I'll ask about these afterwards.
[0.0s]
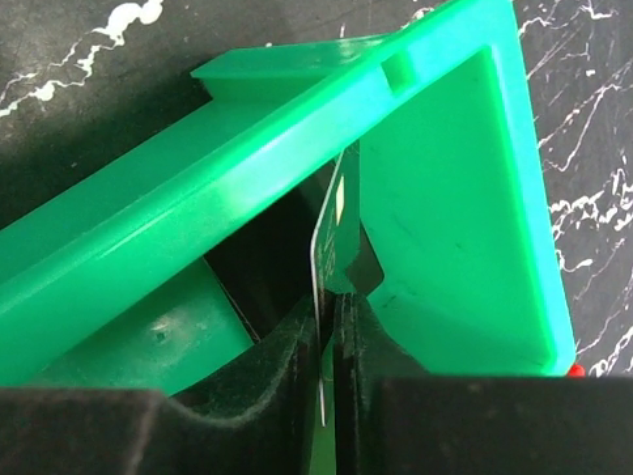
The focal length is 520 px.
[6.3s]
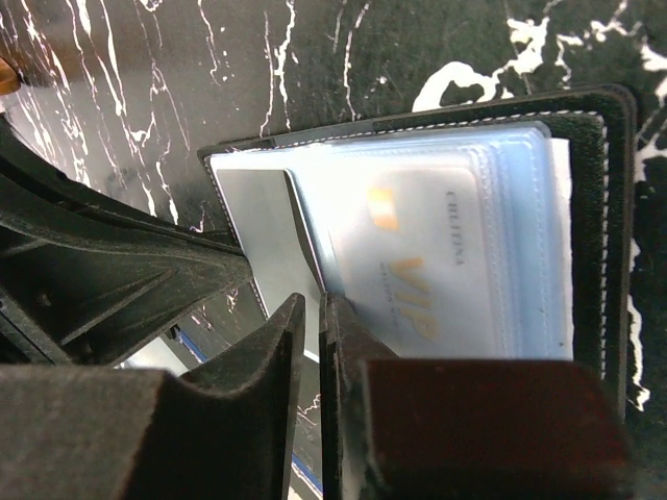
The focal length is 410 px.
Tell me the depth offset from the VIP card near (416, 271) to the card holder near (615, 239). about -2.9cm
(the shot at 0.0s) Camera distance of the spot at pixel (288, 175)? about 8.2cm
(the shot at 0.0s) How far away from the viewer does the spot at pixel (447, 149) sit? about 13.2cm
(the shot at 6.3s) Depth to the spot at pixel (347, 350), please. about 9.0cm
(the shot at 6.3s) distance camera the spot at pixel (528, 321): about 9.3cm
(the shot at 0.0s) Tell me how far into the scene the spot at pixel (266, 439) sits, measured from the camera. about 6.3cm
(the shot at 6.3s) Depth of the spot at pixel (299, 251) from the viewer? about 15.1cm
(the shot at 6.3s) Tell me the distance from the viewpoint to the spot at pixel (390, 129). about 10.8cm
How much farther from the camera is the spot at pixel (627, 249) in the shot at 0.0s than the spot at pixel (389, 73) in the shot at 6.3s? 24.3cm
